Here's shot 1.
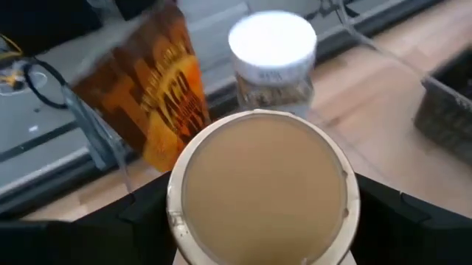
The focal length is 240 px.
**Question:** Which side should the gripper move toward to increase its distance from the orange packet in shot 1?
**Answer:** right

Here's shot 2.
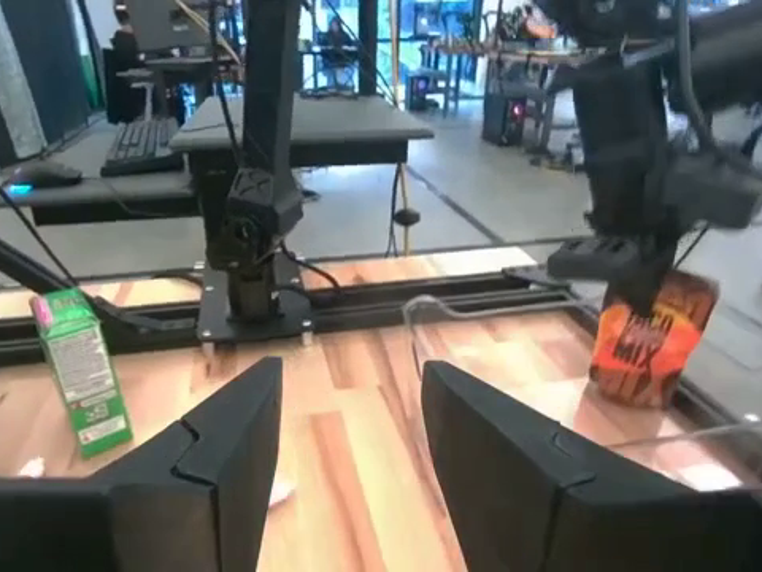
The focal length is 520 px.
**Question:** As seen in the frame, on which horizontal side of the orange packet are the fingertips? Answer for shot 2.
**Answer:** left

